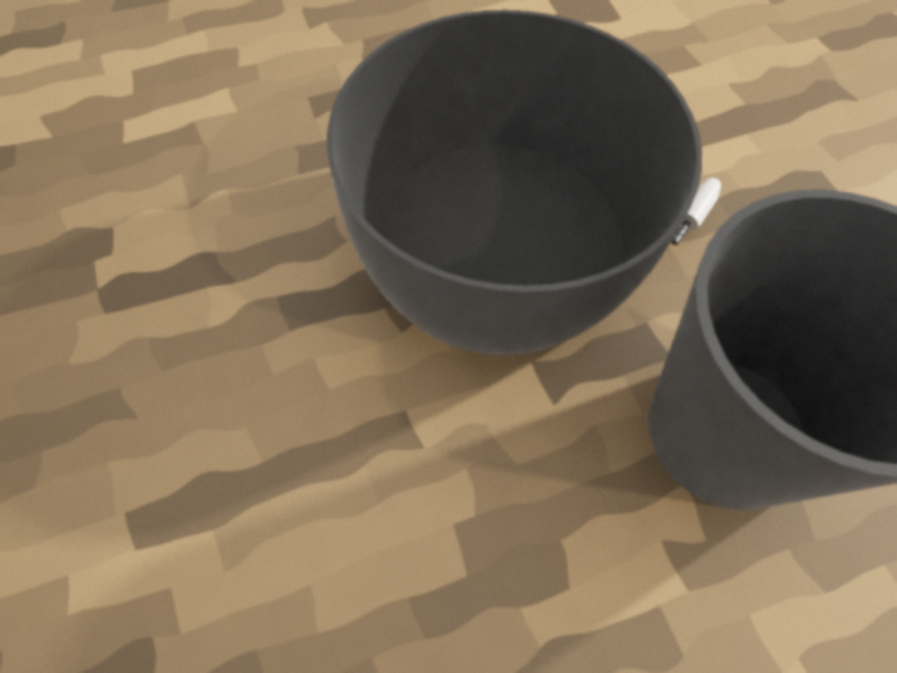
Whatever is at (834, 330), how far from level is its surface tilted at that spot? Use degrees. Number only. 81
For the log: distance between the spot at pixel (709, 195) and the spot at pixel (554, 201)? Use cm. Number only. 6.9
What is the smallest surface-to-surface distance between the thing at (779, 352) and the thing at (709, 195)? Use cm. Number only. 5.2
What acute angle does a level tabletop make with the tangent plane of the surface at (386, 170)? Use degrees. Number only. 74
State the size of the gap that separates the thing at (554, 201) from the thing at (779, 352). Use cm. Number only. 1.6
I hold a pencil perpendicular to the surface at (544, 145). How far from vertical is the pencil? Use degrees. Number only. 70
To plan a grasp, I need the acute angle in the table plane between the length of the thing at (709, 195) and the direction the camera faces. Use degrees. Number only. 33
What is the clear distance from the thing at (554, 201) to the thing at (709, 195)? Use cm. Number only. 1.7
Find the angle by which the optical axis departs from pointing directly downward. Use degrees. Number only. 28
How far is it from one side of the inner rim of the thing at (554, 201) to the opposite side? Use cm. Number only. 12.8
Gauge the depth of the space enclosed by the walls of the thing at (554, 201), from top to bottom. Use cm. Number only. 6.3
